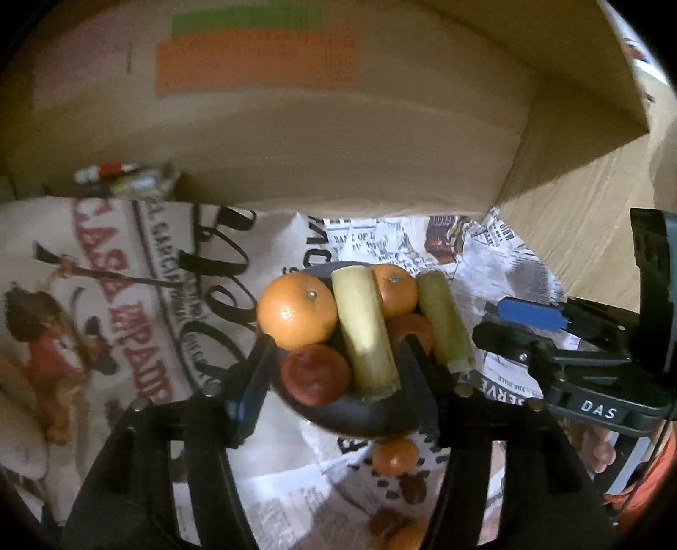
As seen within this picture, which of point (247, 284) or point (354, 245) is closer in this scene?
point (247, 284)

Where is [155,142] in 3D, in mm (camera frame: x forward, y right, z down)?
(191, -186, -132)

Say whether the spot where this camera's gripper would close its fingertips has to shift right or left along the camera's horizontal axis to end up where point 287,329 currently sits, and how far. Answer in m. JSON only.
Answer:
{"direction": "left", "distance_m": 0.038}

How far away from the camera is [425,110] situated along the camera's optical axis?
262 millimetres

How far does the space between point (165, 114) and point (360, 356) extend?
0.287 m

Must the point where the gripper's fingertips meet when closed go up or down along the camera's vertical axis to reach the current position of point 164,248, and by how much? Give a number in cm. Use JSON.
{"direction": "up", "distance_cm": 5.3}

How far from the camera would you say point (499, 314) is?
174mm

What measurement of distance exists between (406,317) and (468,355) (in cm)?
6.4

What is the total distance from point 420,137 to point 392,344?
254 mm

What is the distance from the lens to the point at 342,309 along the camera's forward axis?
0.680 ft

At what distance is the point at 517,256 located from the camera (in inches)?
14.78

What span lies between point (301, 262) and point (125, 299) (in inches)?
7.74

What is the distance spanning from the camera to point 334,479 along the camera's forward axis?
0.148 metres

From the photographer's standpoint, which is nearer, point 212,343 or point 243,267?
point 212,343

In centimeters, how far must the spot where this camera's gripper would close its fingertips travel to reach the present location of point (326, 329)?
7.1

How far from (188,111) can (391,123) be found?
0.734ft

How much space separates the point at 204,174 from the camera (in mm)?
239

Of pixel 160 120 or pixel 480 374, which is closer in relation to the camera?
pixel 160 120

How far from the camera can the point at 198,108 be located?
0.616ft

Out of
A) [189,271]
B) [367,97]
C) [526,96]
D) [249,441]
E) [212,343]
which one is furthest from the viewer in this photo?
[526,96]

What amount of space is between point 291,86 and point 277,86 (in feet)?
0.044

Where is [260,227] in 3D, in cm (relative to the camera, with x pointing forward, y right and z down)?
(24.0, -7.5, -4.3)

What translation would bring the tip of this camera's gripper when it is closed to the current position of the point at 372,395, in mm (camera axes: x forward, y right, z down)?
(44, 25, 55)

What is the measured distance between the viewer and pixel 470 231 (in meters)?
0.430

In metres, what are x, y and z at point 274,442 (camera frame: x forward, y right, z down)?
(0.163, -0.048, 0.129)

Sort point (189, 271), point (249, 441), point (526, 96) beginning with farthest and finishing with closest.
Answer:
point (526, 96) → point (189, 271) → point (249, 441)

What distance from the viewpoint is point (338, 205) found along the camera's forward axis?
1.074ft
